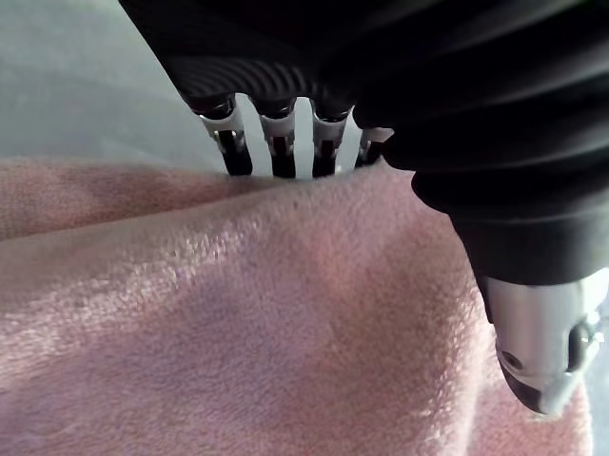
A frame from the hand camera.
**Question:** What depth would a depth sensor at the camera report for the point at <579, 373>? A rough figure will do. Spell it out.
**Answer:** nine centimetres

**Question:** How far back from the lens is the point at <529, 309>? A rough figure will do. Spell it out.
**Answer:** eight centimetres

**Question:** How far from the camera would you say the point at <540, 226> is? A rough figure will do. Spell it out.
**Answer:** six centimetres

